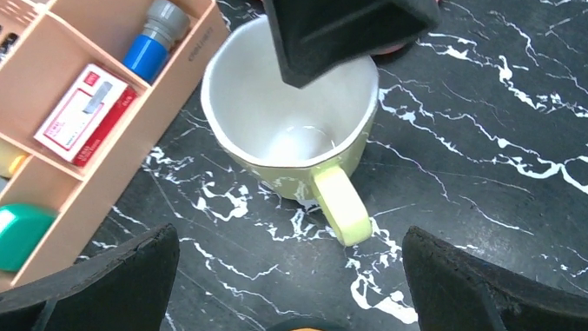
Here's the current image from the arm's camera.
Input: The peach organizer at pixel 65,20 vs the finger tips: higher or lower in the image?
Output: Higher
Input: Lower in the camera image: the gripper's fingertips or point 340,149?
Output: The gripper's fingertips
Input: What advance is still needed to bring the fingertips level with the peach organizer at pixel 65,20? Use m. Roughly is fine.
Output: Approx. 0.16 m
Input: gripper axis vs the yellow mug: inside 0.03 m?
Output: No
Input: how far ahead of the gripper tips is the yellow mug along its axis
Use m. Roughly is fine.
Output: Approx. 0.13 m
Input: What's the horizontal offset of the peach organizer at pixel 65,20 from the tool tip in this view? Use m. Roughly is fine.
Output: Left: 0.15 m
